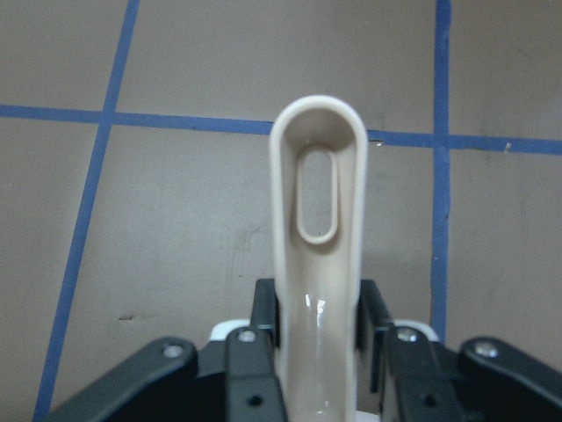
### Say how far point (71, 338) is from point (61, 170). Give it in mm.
120

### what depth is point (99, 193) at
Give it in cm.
29.2

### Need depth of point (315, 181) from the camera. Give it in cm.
27.3

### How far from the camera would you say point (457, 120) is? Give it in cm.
27.3

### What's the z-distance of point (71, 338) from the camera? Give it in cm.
26.9

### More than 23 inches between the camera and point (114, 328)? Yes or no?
no

